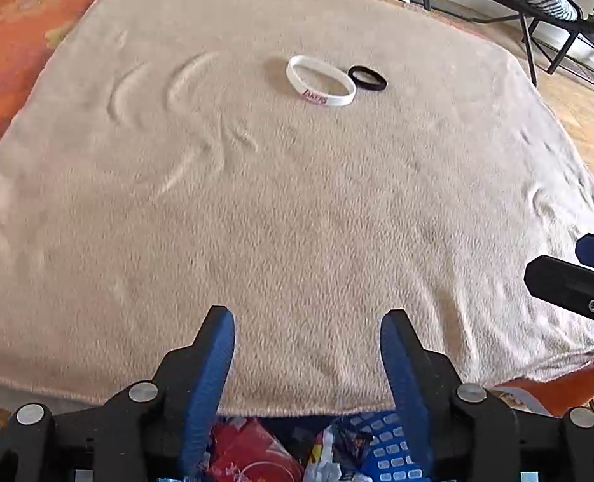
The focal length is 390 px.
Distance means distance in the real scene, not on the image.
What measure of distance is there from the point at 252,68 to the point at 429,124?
18.3cm

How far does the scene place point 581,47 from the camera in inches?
66.51

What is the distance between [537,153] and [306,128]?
11.92 inches

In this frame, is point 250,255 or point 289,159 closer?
point 250,255

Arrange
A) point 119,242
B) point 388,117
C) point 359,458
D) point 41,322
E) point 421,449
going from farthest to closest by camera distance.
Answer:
point 359,458
point 388,117
point 119,242
point 41,322
point 421,449

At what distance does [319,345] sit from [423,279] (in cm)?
9.3

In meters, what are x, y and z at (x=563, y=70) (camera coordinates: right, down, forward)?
(1.393, -0.872, 1.552)

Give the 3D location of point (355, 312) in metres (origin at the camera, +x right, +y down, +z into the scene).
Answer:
(0.036, 0.045, 0.239)

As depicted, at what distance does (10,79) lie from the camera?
287 millimetres

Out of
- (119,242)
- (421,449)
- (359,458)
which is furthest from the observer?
(359,458)

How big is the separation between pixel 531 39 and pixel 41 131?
2166 millimetres

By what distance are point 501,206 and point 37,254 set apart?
1.221 ft

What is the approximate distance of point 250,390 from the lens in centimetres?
20.3

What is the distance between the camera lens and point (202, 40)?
0.355 m

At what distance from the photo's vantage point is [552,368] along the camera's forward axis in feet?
0.839

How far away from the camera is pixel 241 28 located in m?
0.382

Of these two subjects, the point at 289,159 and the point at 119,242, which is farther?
the point at 289,159

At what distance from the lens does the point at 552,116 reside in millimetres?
490

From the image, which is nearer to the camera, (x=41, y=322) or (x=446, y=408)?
(x=446, y=408)

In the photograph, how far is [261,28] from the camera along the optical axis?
39.2 cm

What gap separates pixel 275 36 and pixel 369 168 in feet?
0.665

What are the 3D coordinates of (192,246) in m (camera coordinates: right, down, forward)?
(-0.065, 0.004, 0.237)

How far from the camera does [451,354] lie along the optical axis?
0.780 feet
